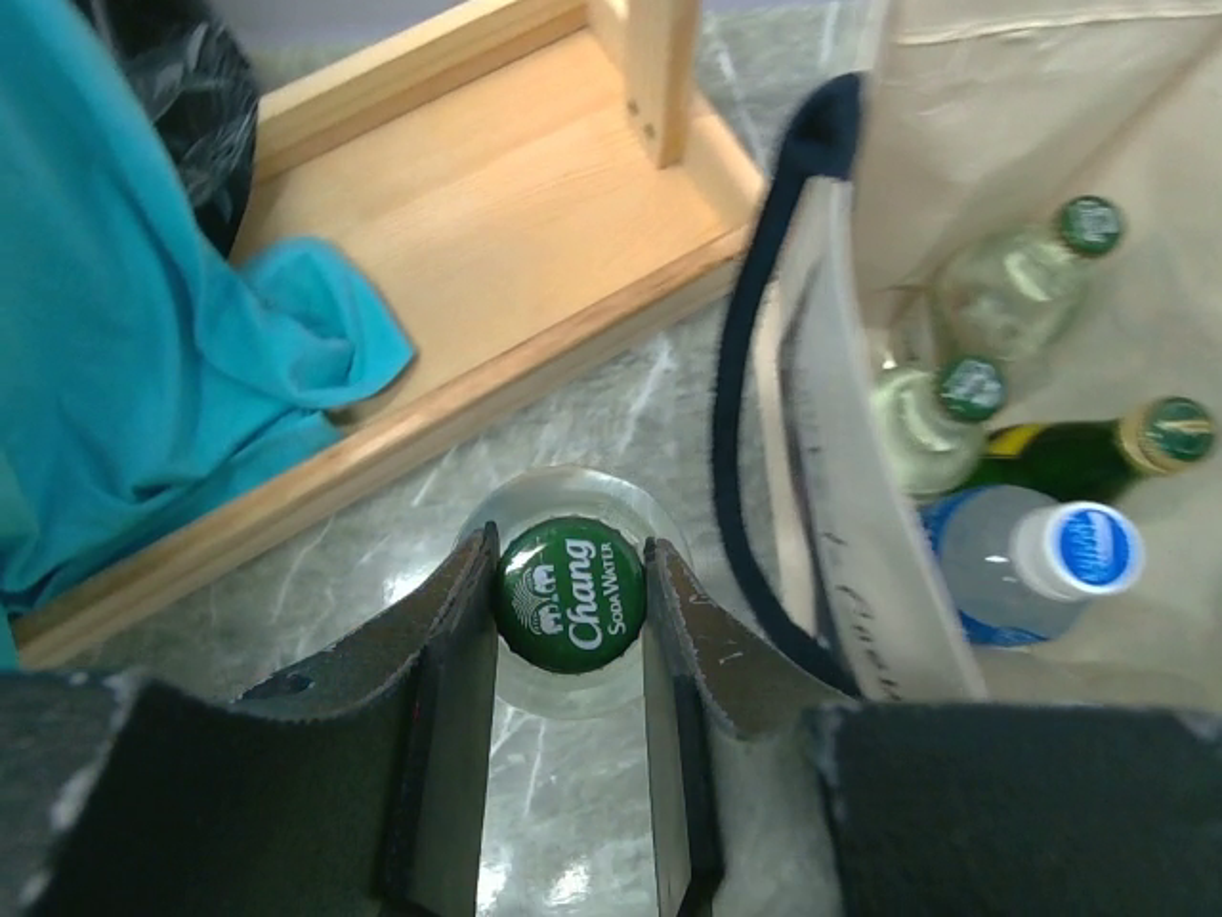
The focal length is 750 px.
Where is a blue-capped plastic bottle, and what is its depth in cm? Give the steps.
Pixel: (1024, 558)
Opposite edges: (1015, 487), (1068, 627)
Span in pixels = √((1068 - 1015)² + (627 - 487)²) = 150 px
True span ≈ 5.3 cm
Depth = focal length × true span / span in pixels = 750 × 5.3 / 150 = 26.5 cm
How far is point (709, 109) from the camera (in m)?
0.450
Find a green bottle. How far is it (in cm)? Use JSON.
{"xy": [1083, 459], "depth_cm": 29.9}
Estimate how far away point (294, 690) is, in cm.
7.4
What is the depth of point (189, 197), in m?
0.457
